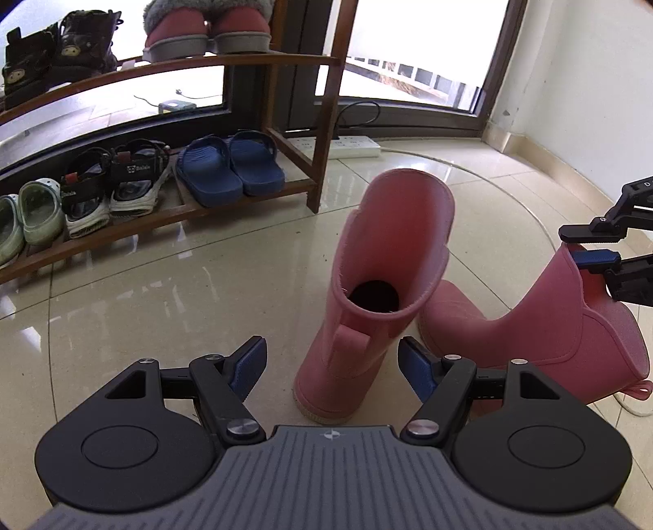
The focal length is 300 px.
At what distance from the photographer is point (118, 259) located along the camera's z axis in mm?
361

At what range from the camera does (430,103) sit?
0.938 meters

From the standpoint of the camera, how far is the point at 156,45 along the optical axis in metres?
0.234

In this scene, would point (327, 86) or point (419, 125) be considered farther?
point (419, 125)

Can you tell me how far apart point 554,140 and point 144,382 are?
1.554 metres

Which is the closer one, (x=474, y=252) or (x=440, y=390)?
(x=440, y=390)

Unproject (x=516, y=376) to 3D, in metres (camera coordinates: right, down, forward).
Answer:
(0.056, 0.033, 0.077)

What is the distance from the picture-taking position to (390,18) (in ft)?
1.944

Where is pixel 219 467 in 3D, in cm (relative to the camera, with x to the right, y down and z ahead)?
(-2.2, 3.8, 4.7)

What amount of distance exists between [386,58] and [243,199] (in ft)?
2.039

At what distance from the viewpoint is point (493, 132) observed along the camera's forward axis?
1.118m

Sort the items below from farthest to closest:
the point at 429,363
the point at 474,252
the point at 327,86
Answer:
the point at 474,252
the point at 327,86
the point at 429,363

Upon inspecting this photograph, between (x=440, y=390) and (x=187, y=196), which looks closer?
(x=440, y=390)

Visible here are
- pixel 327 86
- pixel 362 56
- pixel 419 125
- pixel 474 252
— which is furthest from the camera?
pixel 419 125

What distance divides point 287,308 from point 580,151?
54.82 inches

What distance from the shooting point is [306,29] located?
49.5 centimetres

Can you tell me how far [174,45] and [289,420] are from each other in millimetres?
417

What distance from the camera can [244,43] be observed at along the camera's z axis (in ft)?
0.898

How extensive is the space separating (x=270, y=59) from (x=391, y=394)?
40.7 centimetres

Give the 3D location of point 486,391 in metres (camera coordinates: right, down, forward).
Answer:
(0.050, 0.040, 0.085)

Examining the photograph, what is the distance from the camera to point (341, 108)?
718 mm

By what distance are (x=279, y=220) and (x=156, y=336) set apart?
0.880 ft

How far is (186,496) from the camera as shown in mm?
38
